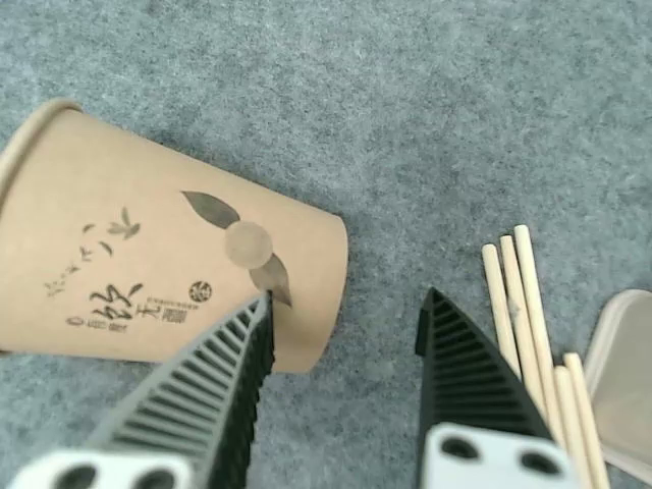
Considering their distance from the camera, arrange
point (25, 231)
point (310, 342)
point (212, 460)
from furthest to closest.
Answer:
point (310, 342)
point (25, 231)
point (212, 460)

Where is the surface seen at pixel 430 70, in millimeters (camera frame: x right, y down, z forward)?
(50, -82, 214)

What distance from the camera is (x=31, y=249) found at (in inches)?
4.31

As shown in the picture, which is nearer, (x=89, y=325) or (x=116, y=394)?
(x=89, y=325)

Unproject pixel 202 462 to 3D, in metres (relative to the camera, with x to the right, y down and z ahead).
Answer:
(-0.020, 0.036, 0.076)

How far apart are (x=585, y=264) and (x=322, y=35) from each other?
157 mm

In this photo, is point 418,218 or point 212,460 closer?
point 212,460

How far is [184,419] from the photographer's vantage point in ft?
0.280

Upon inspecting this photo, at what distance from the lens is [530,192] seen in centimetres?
20.8

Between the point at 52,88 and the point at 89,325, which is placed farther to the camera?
the point at 52,88

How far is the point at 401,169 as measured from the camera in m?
0.202

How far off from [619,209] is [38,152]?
22.8 centimetres

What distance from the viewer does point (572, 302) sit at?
7.83 inches

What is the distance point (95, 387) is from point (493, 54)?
0.733 feet

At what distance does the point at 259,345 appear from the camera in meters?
0.113

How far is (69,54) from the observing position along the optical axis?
0.192 m

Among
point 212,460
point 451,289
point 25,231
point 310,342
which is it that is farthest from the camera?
point 451,289

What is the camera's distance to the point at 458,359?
10.2cm

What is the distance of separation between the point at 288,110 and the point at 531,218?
11.8 cm

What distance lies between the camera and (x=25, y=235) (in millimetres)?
109

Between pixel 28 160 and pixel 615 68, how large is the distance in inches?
10.11

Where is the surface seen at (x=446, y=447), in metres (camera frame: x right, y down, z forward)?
(0.021, 0.034, 0.078)

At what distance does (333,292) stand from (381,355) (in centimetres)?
4.8
